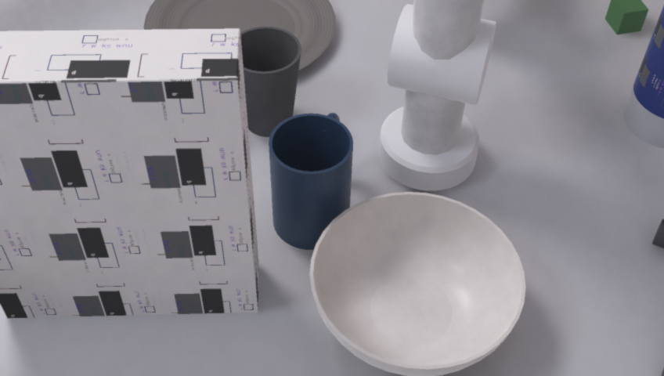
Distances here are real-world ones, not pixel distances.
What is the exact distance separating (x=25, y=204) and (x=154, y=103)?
15.2 cm

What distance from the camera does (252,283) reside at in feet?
2.411

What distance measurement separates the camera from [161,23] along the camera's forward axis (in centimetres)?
102.5

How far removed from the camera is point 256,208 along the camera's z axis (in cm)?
85.1

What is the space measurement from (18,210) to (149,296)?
147 millimetres

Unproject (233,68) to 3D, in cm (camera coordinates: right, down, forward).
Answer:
(-6.6, -8.0, 56.5)

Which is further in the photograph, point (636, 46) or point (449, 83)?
point (636, 46)

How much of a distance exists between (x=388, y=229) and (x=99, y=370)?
0.289 meters

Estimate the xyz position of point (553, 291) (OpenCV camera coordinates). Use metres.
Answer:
(0.208, 0.097, 0.791)

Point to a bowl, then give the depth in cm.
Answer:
[416, 283], 78.9 cm

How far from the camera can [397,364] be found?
66.7 cm

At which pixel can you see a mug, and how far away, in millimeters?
(309, 191), 753 millimeters

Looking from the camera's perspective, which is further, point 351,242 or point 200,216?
point 351,242

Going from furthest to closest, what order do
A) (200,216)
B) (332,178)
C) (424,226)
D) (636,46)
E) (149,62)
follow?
(636,46) → (424,226) → (332,178) → (200,216) → (149,62)

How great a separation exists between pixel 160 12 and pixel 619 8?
0.561 meters

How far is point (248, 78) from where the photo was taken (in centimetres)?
84.6

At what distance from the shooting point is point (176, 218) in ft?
2.177

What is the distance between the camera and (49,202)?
2.111ft

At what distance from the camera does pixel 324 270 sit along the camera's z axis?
757mm
